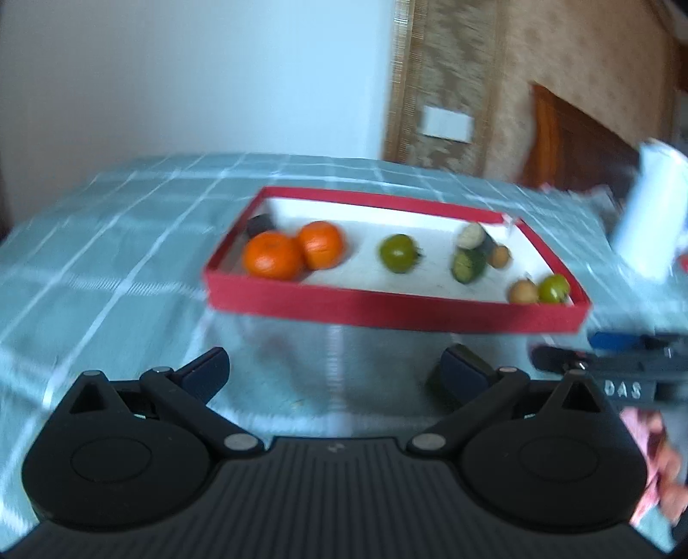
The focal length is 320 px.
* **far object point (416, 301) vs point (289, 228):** point (289, 228)
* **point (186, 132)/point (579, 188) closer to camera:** point (186, 132)
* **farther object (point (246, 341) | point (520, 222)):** point (520, 222)
